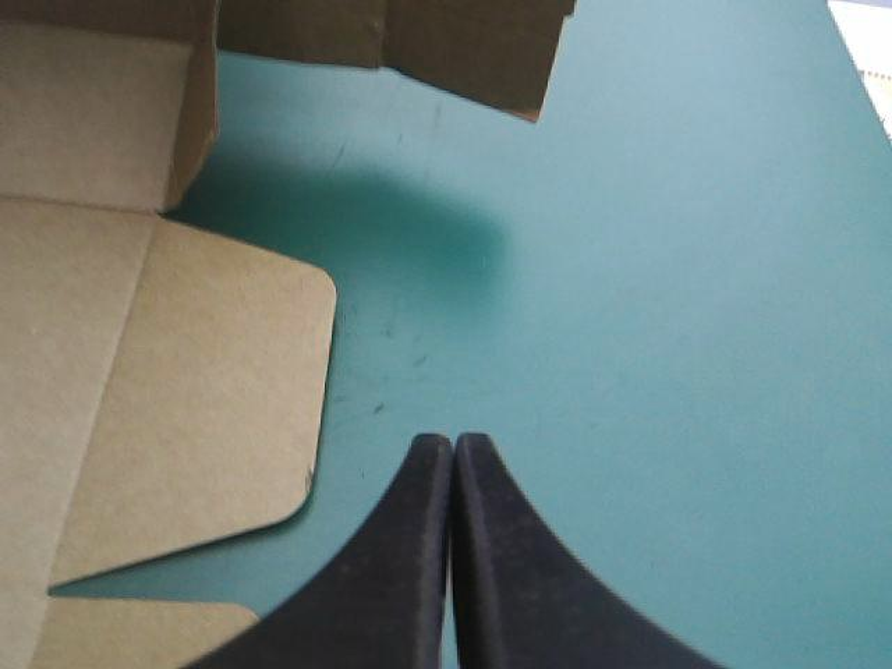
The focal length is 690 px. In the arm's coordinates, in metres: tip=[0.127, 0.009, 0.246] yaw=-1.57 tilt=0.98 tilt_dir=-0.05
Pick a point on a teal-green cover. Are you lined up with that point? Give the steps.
Teal-green cover: pixel (669, 279)
Going straight down, the gripper lands at: (410, 640)
Offset right in the image ≈ 0.131 m
Offset up in the image ≈ 0.178 m
Image right, in the arm's axes = (cos(yaw), sin(yaw)) = (cos(-1.57), sin(-1.57)) = (0.001, -1.000)
Image up, in the arm's axes = (-sin(yaw), cos(yaw)) = (1.000, 0.001)
Move = offset right * image right + offset up * image up = 0.131 * (0.001, -1.000) + 0.178 * (1.000, 0.001) = (0.178, -0.131) m
Target = tip + move = (0.127, 0.009) + (0.178, -0.131) = (0.305, -0.122) m
Distance to move = sqrt(0.178^2 + (-0.131)^2) = 0.221 m
Lined up (within 0.02 m)? 0.221 >= 0.02, so no
